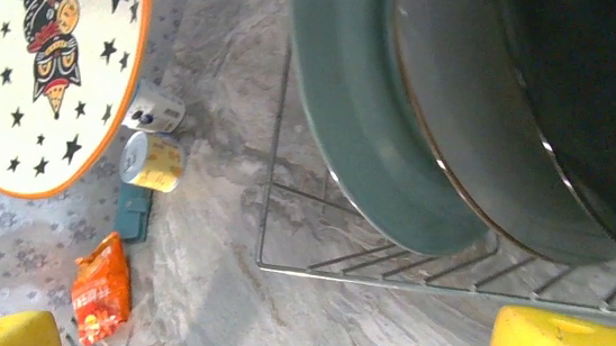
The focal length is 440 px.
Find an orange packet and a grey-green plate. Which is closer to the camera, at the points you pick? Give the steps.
Orange packet: pixel (100, 288), depth ≈ 63.4 cm
Grey-green plate: pixel (473, 117), depth ≈ 17.3 cm
Comparison: 17.3 < 63.4
Closer to the camera: grey-green plate
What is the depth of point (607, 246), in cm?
20.1
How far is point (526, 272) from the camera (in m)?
0.29
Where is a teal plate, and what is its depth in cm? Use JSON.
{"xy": [360, 96], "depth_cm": 19.7}
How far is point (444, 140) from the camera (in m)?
0.17
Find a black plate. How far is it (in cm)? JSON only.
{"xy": [563, 39], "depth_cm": 14.1}
